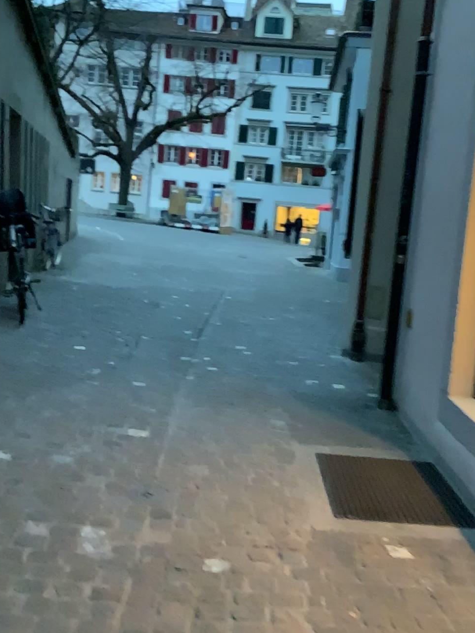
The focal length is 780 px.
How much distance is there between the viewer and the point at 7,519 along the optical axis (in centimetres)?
300

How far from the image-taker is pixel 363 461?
163 inches

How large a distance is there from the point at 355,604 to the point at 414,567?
0.40m

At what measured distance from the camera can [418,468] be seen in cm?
412

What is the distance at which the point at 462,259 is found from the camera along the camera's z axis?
4107 mm

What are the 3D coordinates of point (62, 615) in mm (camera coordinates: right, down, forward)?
(-517, 881, 2397)

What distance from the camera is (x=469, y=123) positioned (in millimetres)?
4102

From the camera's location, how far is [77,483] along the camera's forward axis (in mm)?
3437

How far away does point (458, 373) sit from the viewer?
4197mm

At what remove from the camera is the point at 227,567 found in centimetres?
280

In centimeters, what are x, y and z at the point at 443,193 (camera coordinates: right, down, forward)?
(118, -71, 441)

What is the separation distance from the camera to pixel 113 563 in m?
2.74

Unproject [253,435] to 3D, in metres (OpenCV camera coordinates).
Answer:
(0.09, 0.66, 4.44)
